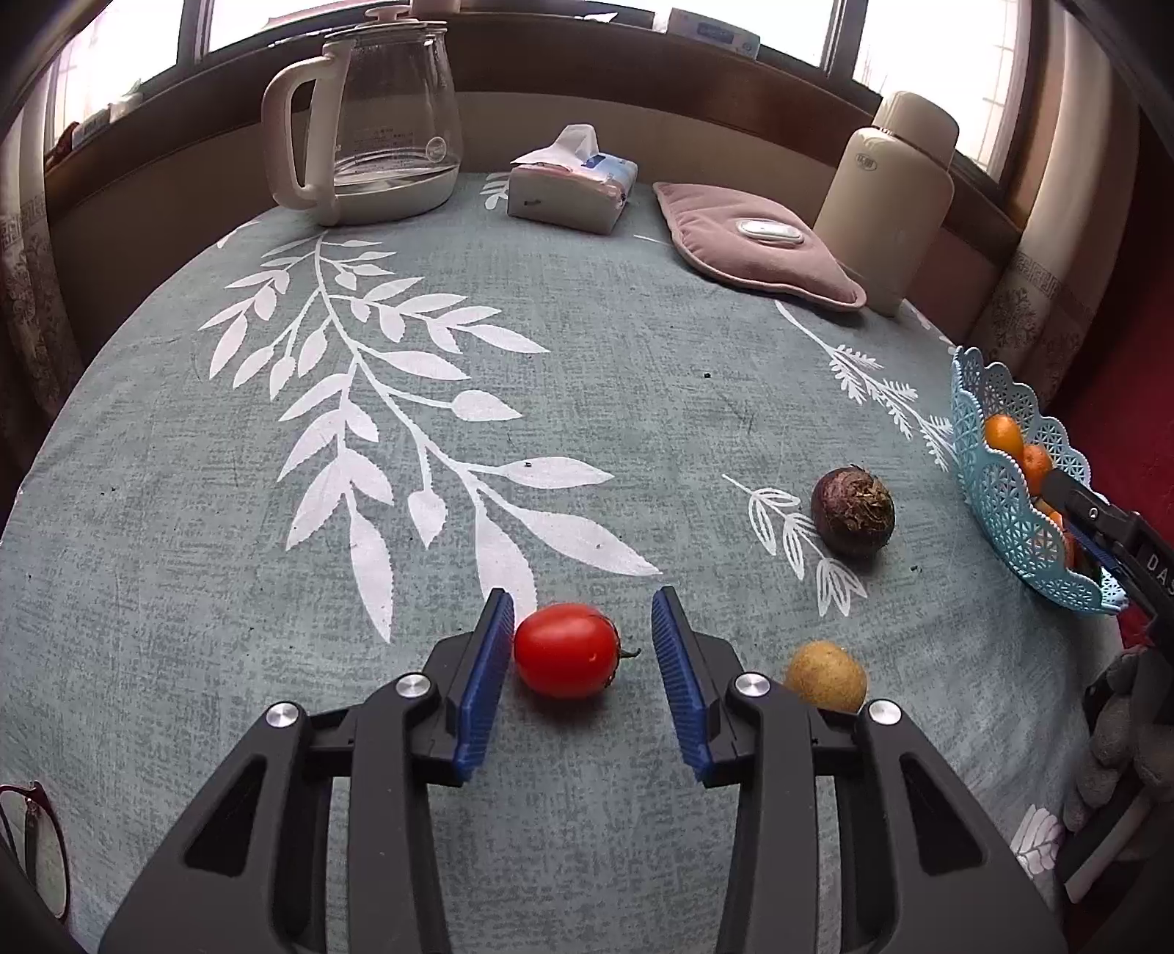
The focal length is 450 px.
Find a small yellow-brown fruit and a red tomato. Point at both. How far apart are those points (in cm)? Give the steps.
Small yellow-brown fruit: pixel (826, 676), depth ≈ 10.8 cm
Red tomato: pixel (566, 650), depth ≈ 10.4 cm
Gap in the image plane ≈ 7.6 cm
Depth gap = 10.8 - 10.4 = 0.4 cm
Total distance = √(gap in the image plane² + depth gap²) = √(7.6² + 0.4²) = 7.6 cm
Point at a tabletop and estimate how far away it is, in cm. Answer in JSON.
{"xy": [588, 412], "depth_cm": 19.2}
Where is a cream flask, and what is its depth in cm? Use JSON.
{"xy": [892, 191], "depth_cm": 27.9}
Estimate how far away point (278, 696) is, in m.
0.097
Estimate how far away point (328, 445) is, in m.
0.157
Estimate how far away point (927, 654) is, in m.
0.138
